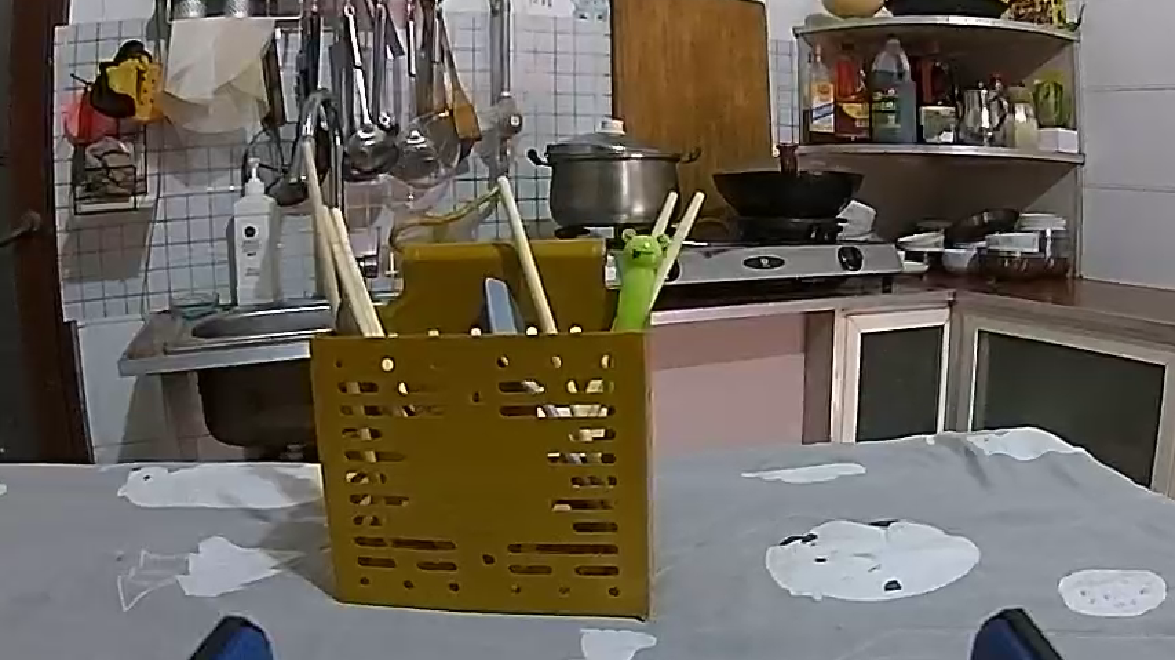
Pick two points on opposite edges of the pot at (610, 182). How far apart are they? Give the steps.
Real span ≈ 28.4 cm
Edges: (549, 203), (694, 150)
Apparent span = √((694 − 549)² + (203 − 150)²) = 154 px
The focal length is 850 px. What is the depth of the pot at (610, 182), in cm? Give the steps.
Depth = focal length × real span / apparent span = 850 × 28.4 / 154 = 156.8 cm
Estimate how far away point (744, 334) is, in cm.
150.2
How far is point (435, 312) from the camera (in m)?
0.43
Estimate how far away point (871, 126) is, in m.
2.04
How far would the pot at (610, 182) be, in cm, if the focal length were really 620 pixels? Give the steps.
Depth = focal length × real span / apparent span = 620 × 28.4 / 154 = 114.3 cm
